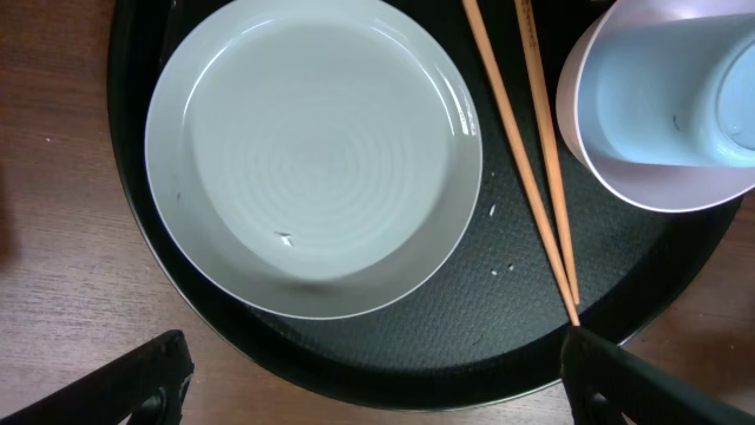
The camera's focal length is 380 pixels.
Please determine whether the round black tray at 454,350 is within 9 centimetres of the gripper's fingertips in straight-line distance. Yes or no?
no
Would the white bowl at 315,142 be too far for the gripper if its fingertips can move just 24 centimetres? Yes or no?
no
